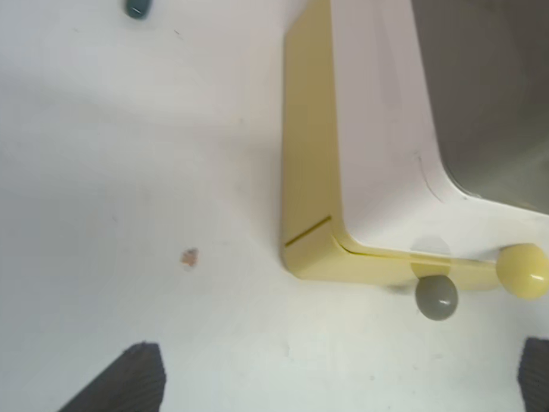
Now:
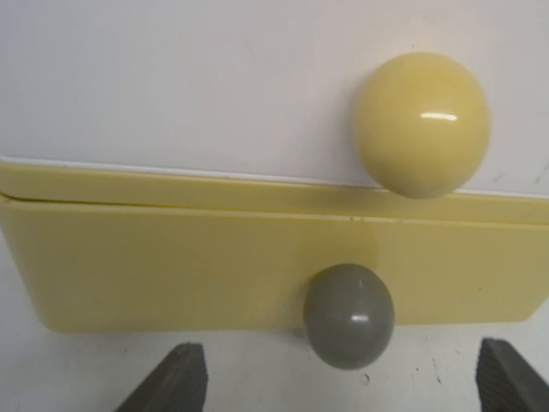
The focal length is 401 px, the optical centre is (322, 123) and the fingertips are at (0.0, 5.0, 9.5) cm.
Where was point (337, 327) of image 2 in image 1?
[433, 302]
